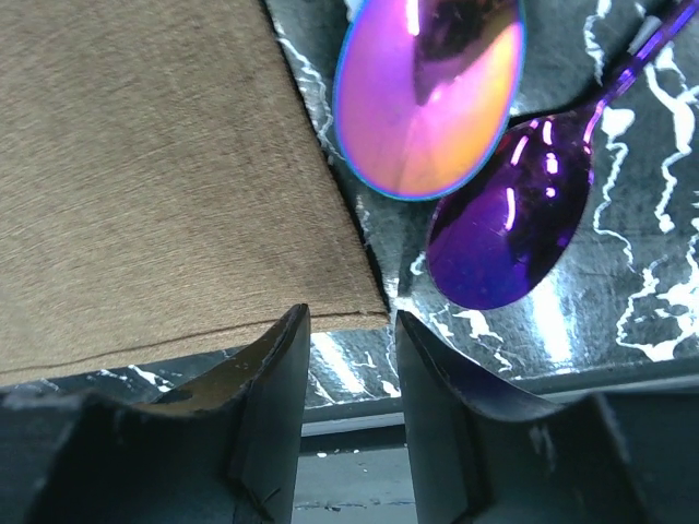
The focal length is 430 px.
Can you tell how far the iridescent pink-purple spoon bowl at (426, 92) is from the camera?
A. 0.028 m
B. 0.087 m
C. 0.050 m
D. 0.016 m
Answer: B. 0.087 m
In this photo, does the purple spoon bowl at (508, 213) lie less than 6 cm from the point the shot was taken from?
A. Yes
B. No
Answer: B. No
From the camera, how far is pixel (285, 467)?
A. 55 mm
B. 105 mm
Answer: B. 105 mm
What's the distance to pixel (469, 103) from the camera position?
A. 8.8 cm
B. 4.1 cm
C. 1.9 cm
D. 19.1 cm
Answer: A. 8.8 cm
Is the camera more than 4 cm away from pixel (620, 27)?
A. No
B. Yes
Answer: B. Yes
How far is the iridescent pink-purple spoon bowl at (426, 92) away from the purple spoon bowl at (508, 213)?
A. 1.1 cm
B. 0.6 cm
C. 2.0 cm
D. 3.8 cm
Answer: D. 3.8 cm
